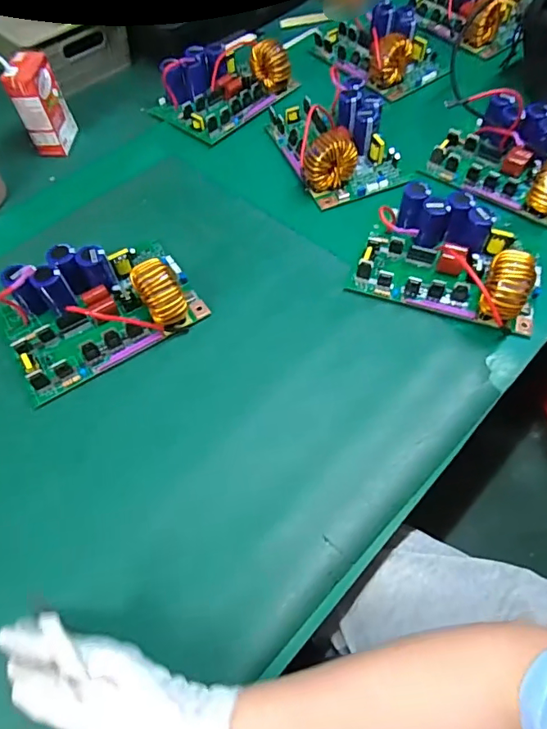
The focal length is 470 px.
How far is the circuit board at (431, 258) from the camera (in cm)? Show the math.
Edge pixels: (368, 235), (541, 281)
True span ≈ 19.2 cm
Span in the image = √((541 − 368)² + (281 − 235)²) = 179 px
Depth = focal length × true span / span in the image = 470 × 19.2 / 179 = 50.4 cm
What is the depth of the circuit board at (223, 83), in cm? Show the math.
Edge pixels: (159, 120), (277, 42)
True span ≈ 21.0 cm
Span in the image = √((277 − 159)² + (120 − 42)²) = 141 px
Depth = focal length × true span / span in the image = 470 × 21.0 / 141 = 70.0 cm
